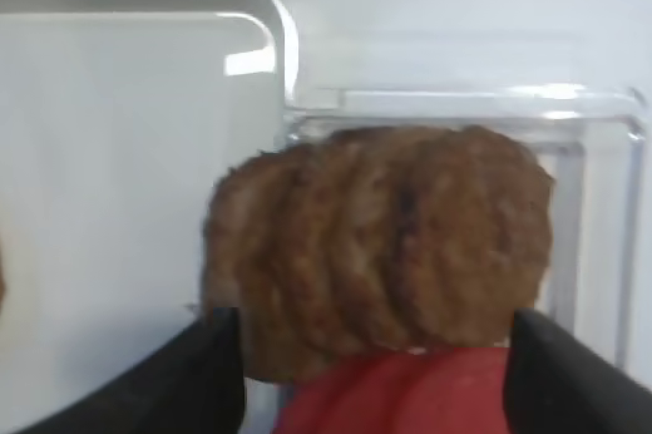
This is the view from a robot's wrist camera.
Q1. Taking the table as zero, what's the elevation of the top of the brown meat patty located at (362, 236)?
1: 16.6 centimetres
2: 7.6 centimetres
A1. 2

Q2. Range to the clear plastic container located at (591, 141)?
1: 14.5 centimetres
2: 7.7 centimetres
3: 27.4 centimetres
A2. 3

